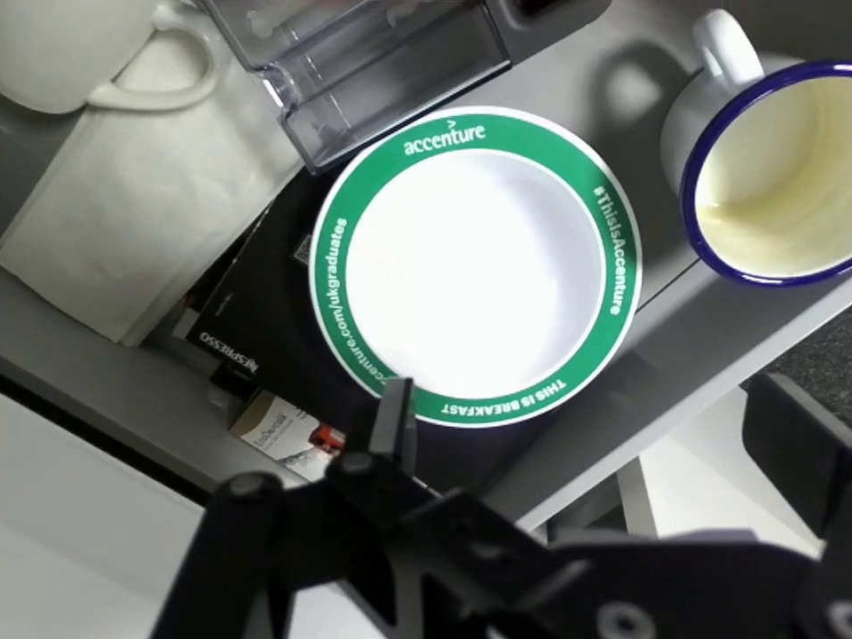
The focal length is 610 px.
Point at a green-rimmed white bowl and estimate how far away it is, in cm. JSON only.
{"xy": [472, 275], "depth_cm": 31.8}
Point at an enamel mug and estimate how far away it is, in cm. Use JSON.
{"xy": [809, 178], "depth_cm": 30.1}
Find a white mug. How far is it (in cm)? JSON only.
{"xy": [65, 53], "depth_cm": 26.6}
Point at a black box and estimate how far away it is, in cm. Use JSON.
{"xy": [268, 311], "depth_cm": 34.9}
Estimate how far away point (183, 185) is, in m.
0.326
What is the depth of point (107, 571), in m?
0.213
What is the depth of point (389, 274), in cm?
30.8
